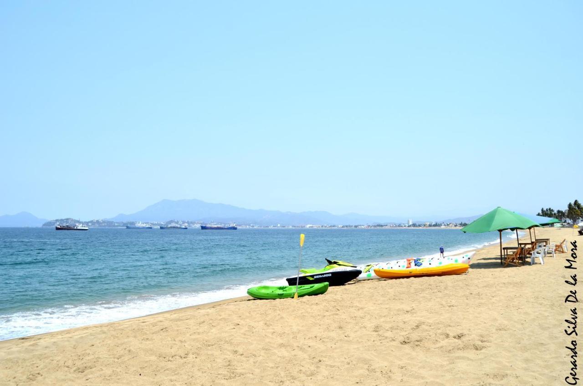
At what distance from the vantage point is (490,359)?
5.44 meters

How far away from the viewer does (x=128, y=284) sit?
59.7 ft

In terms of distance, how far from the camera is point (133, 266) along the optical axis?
2634 cm

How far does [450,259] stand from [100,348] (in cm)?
1213

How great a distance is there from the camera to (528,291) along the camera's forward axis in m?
9.74

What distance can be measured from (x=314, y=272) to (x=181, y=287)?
6.64 m

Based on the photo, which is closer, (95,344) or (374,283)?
(95,344)

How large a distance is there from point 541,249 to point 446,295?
8295mm

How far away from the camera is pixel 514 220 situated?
1498 cm

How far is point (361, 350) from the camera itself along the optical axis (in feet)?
20.7

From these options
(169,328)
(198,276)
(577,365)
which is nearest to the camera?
(577,365)

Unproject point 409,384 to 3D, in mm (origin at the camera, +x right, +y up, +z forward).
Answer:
(1496, -2434, 4914)

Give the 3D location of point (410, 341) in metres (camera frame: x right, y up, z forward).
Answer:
(2.00, -2.49, 6.50)

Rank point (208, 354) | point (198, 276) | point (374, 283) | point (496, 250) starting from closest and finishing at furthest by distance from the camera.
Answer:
point (208, 354) < point (374, 283) < point (198, 276) < point (496, 250)

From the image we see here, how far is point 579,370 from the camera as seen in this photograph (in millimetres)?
4930

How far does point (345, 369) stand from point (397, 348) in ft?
3.74

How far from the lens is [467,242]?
174 ft

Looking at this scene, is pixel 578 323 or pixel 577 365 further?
pixel 578 323

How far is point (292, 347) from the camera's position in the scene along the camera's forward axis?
671 cm

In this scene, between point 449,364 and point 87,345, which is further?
point 87,345

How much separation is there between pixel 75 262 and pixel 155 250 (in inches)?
540

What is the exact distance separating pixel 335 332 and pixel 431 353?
2.02m

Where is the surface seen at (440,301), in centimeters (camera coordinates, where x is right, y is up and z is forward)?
(360, -263, 937)
